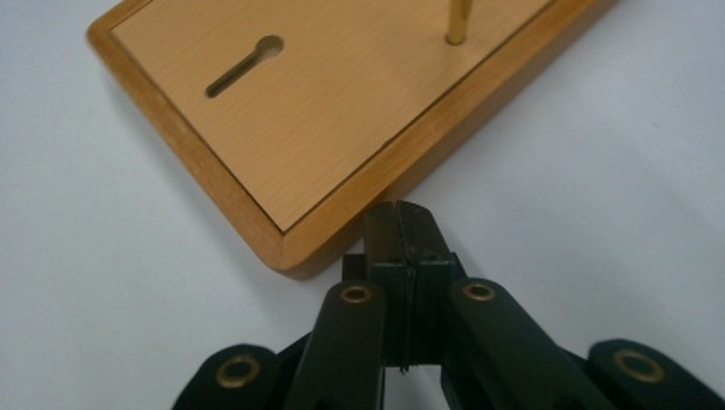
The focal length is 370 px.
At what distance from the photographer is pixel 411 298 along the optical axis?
0.073 metres

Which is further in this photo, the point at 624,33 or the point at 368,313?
the point at 624,33

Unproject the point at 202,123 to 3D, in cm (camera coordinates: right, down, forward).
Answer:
(-4.8, -2.5, 11.3)

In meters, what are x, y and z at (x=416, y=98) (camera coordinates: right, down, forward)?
(0.016, -0.031, 0.107)

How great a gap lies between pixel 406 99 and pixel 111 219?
108mm

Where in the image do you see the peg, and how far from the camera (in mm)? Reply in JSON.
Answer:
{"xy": [460, 21], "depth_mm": 107}

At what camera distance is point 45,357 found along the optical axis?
4.53 inches

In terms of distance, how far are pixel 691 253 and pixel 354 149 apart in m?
0.101

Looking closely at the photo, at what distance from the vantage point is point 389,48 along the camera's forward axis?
0.374 ft

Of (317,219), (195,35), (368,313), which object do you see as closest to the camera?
(368,313)

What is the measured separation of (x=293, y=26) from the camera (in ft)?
0.399

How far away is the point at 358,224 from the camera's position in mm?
89

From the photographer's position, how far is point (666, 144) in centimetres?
11.7

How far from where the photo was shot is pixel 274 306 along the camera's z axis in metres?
0.113

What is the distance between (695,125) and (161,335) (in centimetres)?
18.1

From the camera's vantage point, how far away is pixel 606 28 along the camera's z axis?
0.134 metres

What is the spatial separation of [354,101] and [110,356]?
10.8 cm
